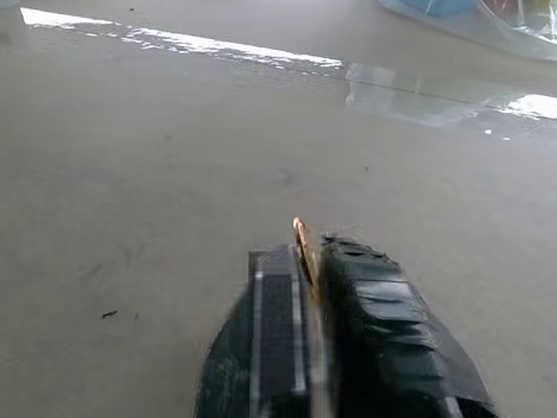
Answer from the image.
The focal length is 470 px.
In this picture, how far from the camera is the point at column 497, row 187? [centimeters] 19.9 centimeters
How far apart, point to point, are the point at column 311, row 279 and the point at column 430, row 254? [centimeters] 8.4 centimeters
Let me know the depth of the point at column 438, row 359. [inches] 2.5 inches
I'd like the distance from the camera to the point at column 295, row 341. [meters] 0.065 meters
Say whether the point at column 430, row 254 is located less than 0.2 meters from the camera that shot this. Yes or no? yes
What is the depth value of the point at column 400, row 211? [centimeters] 18.0 centimeters
